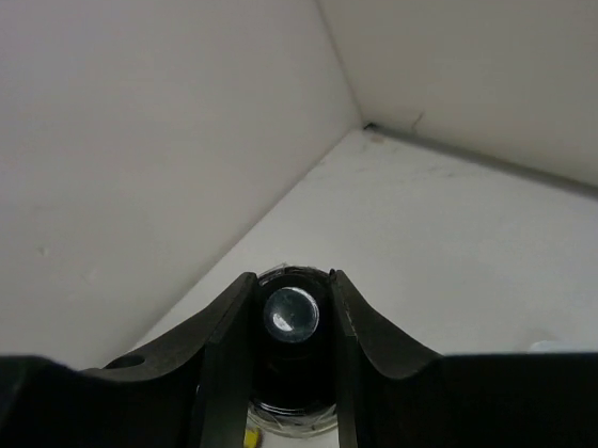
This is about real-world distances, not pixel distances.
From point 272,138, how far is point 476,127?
272 mm

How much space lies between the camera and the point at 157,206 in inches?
20.97

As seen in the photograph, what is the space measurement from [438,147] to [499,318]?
0.270m

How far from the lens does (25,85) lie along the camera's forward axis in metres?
0.406

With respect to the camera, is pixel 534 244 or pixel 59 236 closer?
pixel 534 244

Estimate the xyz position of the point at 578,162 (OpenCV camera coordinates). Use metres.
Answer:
(0.309, -0.068, 0.455)

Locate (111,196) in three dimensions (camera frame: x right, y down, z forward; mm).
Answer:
(-217, -32, 493)

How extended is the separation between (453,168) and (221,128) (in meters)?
0.307

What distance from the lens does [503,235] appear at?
1.508 feet

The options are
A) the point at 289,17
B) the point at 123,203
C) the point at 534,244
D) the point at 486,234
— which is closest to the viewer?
the point at 534,244

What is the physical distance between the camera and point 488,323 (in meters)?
0.404

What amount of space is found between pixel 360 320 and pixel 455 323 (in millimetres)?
360

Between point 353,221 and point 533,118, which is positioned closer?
point 533,118

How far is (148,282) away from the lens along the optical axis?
562mm

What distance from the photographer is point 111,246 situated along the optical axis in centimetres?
51.4

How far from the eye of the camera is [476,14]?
419 millimetres

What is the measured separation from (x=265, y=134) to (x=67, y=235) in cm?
27.8

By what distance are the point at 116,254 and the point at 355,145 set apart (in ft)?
1.226

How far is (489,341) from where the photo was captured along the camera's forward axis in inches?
15.48

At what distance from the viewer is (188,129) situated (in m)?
0.522

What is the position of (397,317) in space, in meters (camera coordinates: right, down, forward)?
(0.105, 0.099, 0.446)

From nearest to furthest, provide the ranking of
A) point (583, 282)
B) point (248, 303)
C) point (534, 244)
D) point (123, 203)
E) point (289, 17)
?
point (248, 303), point (583, 282), point (534, 244), point (123, 203), point (289, 17)

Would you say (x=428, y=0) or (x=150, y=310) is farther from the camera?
(x=150, y=310)
